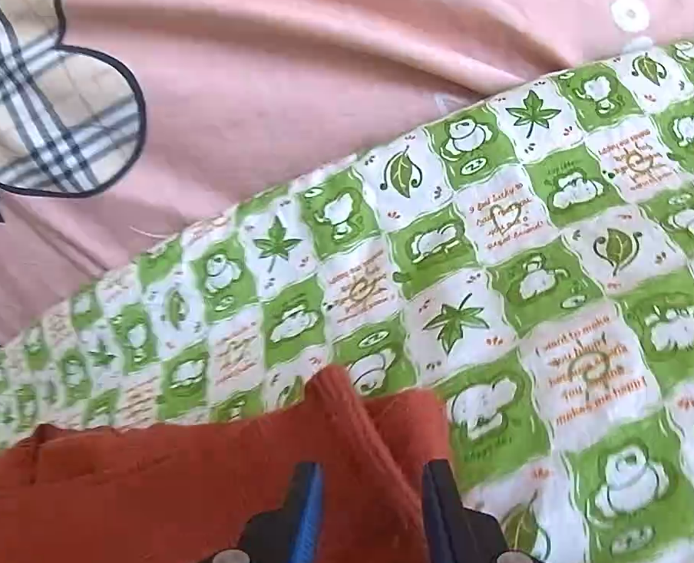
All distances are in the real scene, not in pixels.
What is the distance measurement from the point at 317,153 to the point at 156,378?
0.561 feet

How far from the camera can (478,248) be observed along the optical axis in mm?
215

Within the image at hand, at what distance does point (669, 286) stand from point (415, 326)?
0.356 ft

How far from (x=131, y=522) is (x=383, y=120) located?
0.25m

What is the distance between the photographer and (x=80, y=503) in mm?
196

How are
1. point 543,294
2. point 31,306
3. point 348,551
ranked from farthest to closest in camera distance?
point 31,306 > point 543,294 > point 348,551

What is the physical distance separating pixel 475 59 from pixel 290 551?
264 mm

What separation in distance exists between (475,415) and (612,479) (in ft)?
0.18

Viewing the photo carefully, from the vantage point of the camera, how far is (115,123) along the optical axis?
0.859ft

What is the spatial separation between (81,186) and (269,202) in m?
0.14

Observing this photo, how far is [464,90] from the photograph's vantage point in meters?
0.26

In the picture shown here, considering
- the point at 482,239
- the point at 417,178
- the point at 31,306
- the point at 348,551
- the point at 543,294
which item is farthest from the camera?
the point at 31,306

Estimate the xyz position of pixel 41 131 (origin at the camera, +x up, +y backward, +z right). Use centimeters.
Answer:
(10.7, -25.4, -19.9)

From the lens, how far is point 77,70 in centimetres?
24.0

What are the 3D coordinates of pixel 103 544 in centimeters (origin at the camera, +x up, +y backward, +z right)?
(-11.6, -17.2, -11.5)

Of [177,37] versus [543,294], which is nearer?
[543,294]

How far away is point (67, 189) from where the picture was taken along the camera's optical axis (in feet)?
0.92

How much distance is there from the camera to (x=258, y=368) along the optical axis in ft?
0.79

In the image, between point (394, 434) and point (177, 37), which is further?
point (177, 37)

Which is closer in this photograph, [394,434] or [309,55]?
[394,434]

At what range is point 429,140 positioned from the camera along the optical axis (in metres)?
0.25

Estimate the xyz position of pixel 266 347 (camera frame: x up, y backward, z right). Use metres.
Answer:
(-0.034, -0.246, -0.043)

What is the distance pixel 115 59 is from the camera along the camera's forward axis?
0.790ft
